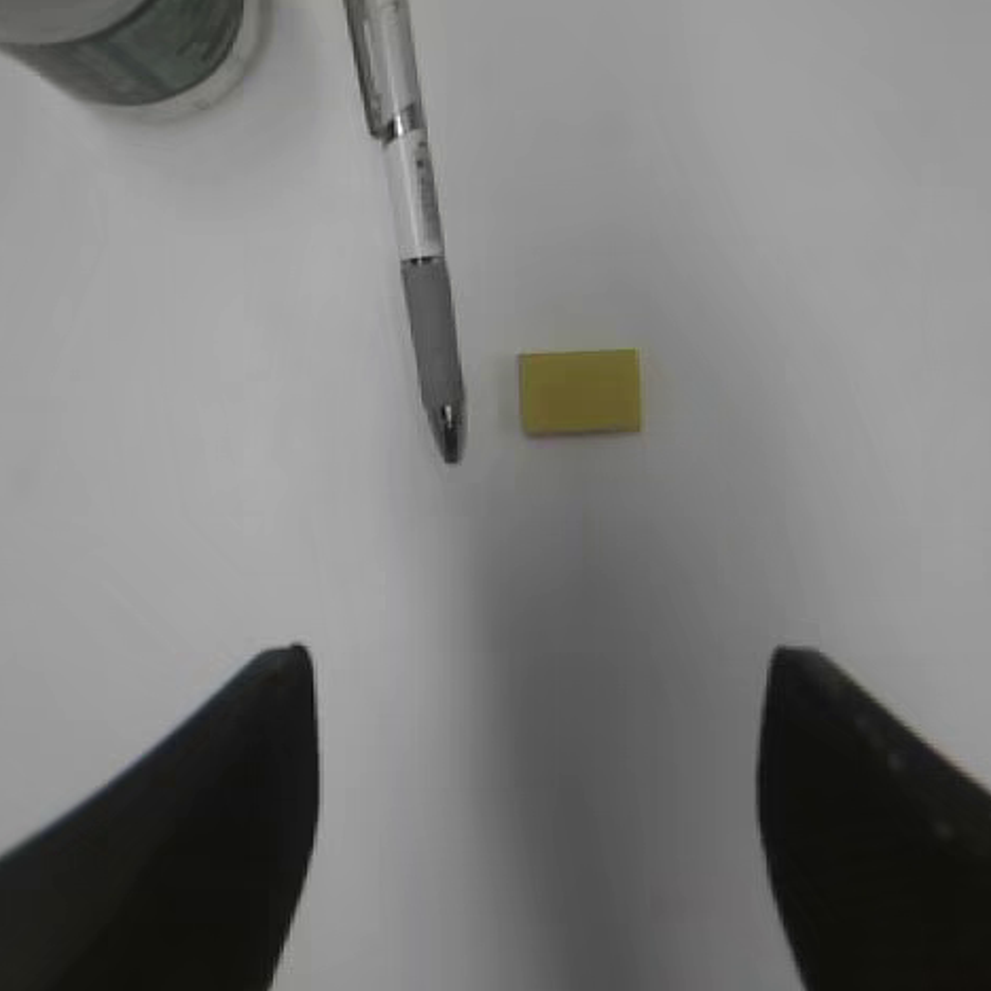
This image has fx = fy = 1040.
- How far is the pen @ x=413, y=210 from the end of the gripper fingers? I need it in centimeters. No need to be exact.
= 18
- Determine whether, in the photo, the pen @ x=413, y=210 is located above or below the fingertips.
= above
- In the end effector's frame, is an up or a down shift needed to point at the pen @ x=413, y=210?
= up
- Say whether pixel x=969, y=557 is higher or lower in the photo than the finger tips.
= higher
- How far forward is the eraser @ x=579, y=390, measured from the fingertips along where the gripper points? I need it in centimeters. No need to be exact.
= 16
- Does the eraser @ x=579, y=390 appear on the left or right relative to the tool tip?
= right
